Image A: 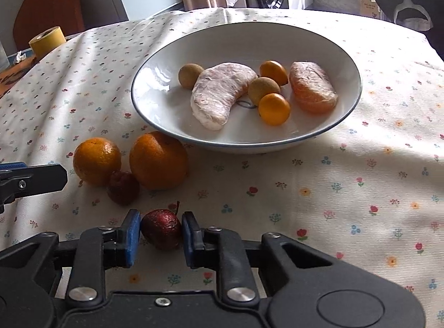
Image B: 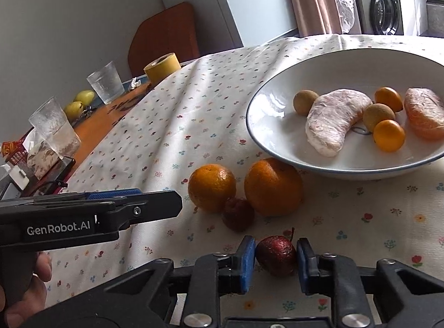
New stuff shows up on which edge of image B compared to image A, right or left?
Left

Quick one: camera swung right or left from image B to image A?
Right

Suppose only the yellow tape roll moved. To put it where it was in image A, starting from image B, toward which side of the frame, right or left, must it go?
Left

